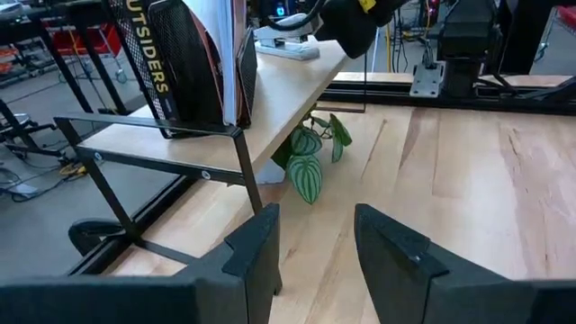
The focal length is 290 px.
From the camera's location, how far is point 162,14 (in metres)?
0.23

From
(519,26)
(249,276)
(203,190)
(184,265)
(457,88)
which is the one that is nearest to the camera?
(249,276)

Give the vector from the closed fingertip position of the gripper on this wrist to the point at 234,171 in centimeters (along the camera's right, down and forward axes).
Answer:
(-5.0, -1.4, 9.9)

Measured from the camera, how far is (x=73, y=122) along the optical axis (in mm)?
278

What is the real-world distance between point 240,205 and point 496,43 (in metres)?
0.47

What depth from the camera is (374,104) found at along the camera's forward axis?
588 mm

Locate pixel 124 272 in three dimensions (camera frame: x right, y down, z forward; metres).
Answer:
(-0.192, 0.124, 0.334)

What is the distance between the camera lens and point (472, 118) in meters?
0.50

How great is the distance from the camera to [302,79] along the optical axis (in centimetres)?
34.3

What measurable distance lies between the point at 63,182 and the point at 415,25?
3934mm

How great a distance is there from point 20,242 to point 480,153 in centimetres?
203.7

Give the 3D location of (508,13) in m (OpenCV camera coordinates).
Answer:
(0.616, -0.428, 0.814)

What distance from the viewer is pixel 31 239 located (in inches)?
59.23

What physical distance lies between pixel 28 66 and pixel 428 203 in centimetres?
496.8

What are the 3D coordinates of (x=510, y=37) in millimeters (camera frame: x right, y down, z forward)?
(619, -358, 811)

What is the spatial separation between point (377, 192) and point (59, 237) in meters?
1.74

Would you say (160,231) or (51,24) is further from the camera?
(51,24)

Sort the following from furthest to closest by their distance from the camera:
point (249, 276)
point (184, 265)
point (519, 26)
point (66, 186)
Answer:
point (66, 186)
point (519, 26)
point (184, 265)
point (249, 276)

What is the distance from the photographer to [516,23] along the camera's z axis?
0.79 m

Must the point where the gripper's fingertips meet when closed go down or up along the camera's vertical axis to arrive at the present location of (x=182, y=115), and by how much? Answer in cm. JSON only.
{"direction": "up", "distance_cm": 6.2}

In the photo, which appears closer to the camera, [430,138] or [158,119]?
[158,119]

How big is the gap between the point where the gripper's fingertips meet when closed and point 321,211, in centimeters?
26.5

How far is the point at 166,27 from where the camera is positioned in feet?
0.76

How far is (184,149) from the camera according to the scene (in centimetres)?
24.4

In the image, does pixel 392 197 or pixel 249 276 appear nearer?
pixel 249 276

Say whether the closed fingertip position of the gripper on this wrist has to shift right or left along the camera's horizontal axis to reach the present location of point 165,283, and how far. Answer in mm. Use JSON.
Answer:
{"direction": "left", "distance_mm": 25}

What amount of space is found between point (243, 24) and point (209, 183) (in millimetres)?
270
